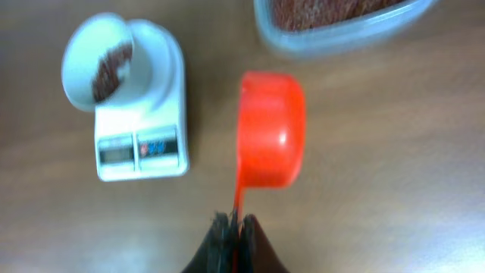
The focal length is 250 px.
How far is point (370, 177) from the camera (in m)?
0.26
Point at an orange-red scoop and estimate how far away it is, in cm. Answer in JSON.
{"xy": [271, 121], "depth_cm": 9.6}
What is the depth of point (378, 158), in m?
0.26
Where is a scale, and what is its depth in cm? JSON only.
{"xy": [140, 124], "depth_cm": 34.3}
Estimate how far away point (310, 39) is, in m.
0.23
